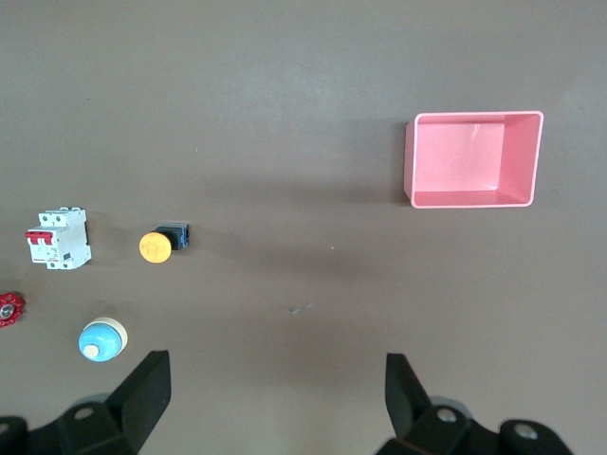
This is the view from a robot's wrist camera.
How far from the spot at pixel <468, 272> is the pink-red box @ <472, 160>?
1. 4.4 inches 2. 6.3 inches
2. 6.3 inches
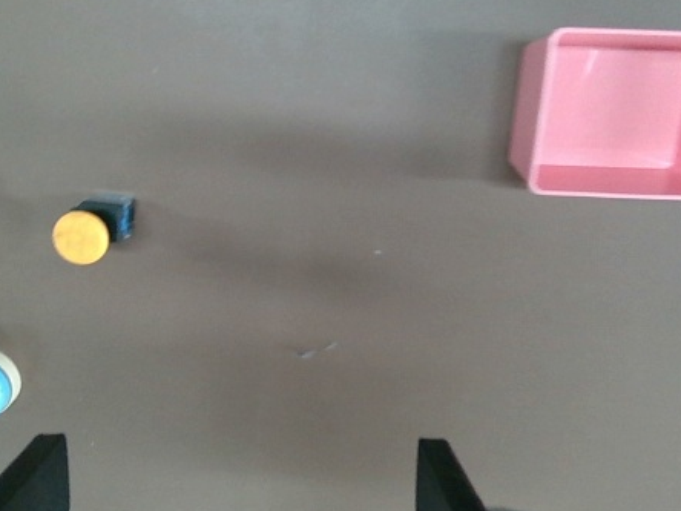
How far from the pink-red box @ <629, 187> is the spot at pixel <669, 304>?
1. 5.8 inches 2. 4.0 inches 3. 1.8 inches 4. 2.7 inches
1. 5.8 inches
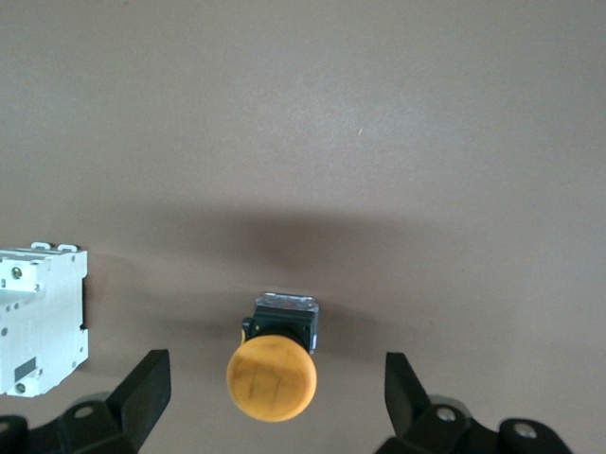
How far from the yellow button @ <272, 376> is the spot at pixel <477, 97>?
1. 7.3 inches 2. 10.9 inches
1. 7.3 inches
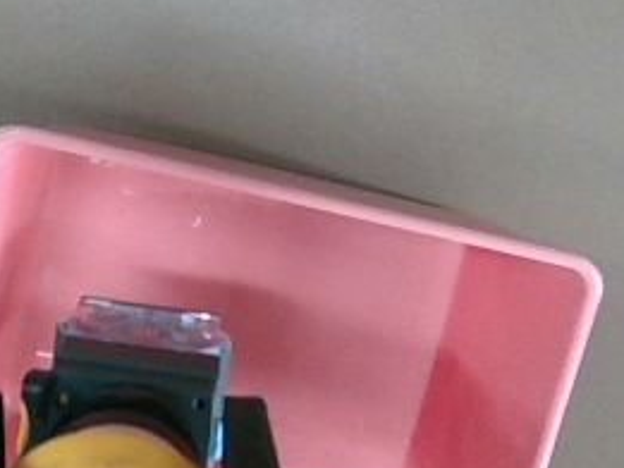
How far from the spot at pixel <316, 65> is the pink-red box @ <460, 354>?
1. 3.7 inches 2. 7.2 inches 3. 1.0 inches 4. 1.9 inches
1. 3.7 inches
